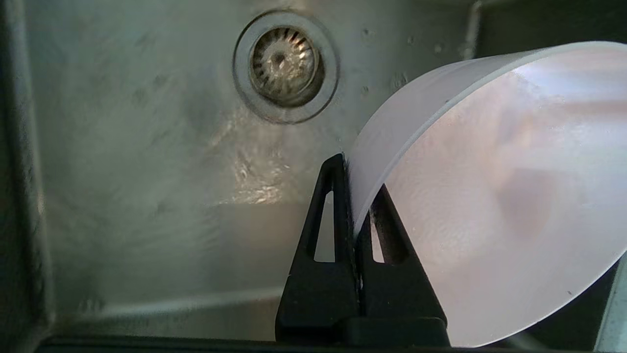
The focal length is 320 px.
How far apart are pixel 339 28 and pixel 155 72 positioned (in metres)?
0.195

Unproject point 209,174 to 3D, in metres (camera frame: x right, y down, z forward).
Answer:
(-0.114, -0.006, 0.339)

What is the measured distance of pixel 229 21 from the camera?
31.1cm

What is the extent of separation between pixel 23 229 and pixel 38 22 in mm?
182

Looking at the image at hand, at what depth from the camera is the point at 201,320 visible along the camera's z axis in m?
0.342

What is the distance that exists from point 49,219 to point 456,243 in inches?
14.06

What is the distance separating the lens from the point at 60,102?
0.282m

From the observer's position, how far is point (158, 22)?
0.958 ft

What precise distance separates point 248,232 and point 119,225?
132mm

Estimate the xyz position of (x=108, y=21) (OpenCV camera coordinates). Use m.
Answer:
(-0.185, -0.142, 0.279)

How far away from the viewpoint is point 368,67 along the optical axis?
14.44 inches

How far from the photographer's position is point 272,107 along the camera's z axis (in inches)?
13.58

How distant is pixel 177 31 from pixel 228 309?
0.958ft

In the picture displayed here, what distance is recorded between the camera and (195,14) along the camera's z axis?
300 millimetres

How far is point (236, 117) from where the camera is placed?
0.335 metres

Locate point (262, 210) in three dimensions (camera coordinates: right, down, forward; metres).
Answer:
(-0.061, 0.034, 0.365)

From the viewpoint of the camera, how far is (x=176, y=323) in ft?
1.111

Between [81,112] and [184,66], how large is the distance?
0.102 meters

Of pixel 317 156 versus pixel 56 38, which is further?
pixel 317 156
